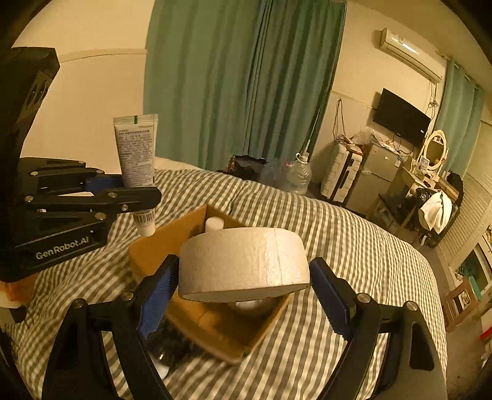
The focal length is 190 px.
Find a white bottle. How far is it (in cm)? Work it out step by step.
Location: (214, 223)
Endpoints: (204, 224), (224, 224)
Size in the image = 224 − 204 = 20 px
True size ≈ 3.6 cm
Distance = focal length × true size ÷ size in the image = 190 × 3.6 ÷ 20 = 34.2 cm
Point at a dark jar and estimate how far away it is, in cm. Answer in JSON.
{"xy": [172, 348], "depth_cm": 22.1}
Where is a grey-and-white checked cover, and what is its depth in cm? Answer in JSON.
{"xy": [353, 234], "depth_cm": 45.2}
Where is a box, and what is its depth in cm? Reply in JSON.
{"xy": [153, 249], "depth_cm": 28.6}
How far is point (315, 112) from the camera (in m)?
1.955
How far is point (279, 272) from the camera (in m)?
0.086
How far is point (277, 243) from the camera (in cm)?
9.4
